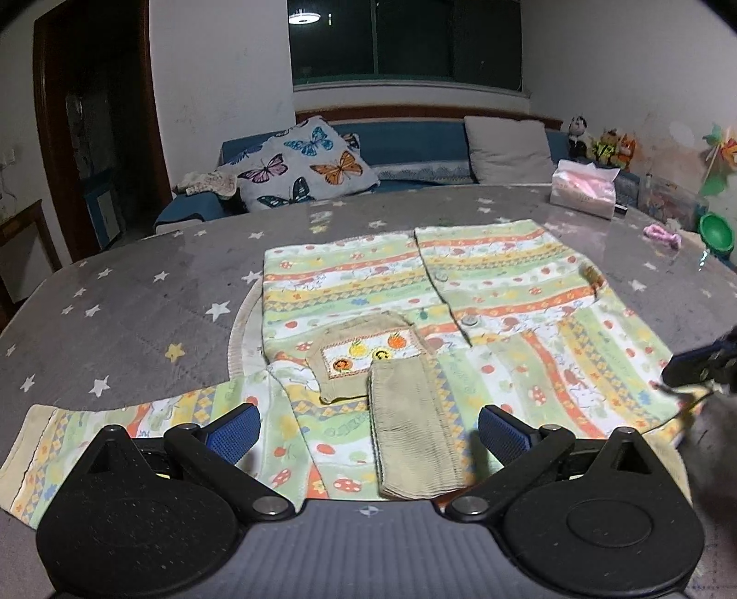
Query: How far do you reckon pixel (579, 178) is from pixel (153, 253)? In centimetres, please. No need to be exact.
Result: 69 centimetres
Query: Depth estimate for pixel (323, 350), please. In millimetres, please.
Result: 237 millimetres
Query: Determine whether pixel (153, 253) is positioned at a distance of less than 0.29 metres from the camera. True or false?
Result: false
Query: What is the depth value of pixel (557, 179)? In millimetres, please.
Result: 485 millimetres
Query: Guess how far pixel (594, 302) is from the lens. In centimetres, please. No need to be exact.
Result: 26 centimetres
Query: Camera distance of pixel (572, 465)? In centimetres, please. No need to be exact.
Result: 8 centimetres
